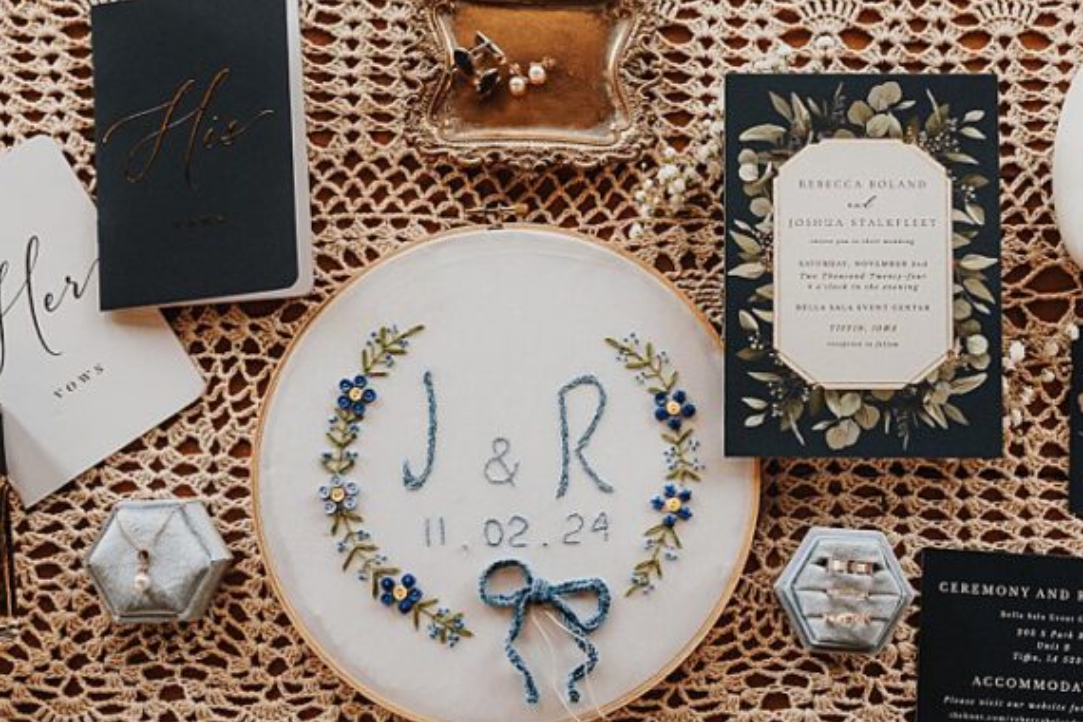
the wedding invitation card near column 863, row 265 width across: 120 millimeters
max dimension of the wedding invitation card near column 863, row 265: 170 millimeters
the navy vow book near column 200, row 149 depth (from camera): 666 millimeters
